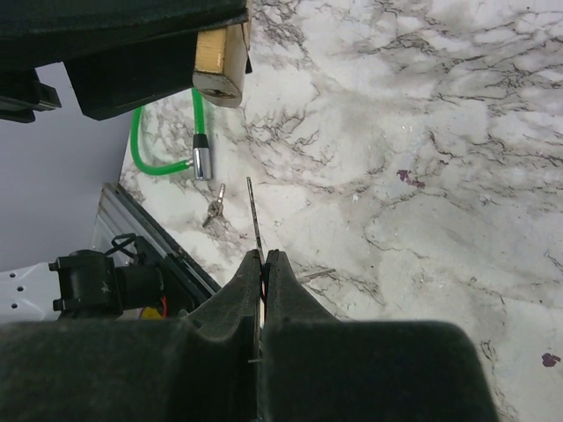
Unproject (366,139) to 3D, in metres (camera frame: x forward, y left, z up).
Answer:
(0.296, -0.070, 0.064)

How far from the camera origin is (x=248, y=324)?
0.073m

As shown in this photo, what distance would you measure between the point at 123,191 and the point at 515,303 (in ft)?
2.055

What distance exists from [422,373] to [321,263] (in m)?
0.297

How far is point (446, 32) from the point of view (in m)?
0.252

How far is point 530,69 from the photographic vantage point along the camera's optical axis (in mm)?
216

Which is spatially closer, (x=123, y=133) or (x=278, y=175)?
(x=278, y=175)

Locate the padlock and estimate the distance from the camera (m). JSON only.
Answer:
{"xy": [218, 66], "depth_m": 0.099}

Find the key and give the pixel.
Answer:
(253,215)

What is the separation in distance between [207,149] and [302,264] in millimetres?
197

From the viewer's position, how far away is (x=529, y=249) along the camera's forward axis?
215 mm

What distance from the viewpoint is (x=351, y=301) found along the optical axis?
0.990 feet

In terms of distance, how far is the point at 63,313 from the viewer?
394 mm

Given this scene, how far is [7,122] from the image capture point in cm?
54.9

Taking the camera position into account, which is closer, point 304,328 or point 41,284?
point 304,328

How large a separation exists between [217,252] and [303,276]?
5.57 inches

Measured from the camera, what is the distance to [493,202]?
229 millimetres

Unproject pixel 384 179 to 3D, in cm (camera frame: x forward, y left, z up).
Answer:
(28.3, -8.3, 2.8)

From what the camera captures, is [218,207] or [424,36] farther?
[218,207]
